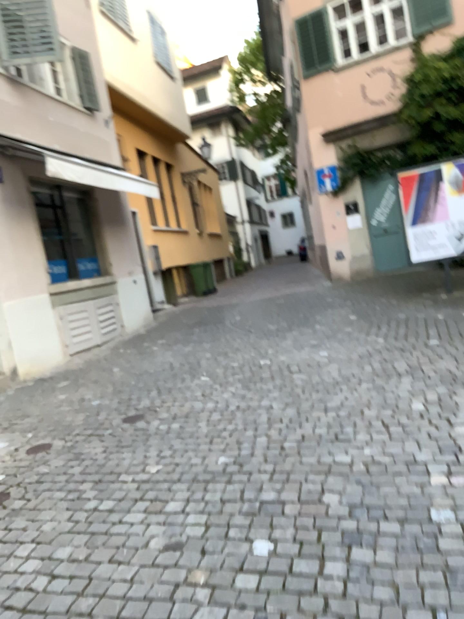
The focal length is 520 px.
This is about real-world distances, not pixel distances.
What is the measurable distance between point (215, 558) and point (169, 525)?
40 centimetres

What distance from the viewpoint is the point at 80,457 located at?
3643 millimetres

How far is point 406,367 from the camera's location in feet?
15.0

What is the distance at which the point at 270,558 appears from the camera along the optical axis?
2.21 metres

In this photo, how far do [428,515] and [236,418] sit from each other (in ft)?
5.92

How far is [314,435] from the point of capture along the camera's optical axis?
3.46m

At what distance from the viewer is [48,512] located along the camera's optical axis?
9.50 feet

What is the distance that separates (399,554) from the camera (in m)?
2.15

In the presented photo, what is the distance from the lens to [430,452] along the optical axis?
3000 millimetres

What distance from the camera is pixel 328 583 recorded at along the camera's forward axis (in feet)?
6.63

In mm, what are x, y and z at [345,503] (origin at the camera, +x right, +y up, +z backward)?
(566, -988, -2574)

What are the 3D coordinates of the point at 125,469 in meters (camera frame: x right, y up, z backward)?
(-0.67, -1.06, -3.32)

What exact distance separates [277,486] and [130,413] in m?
1.96

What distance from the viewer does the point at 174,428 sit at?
395 cm

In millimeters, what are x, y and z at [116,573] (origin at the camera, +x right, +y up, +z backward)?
(-496, -1167, -2252)
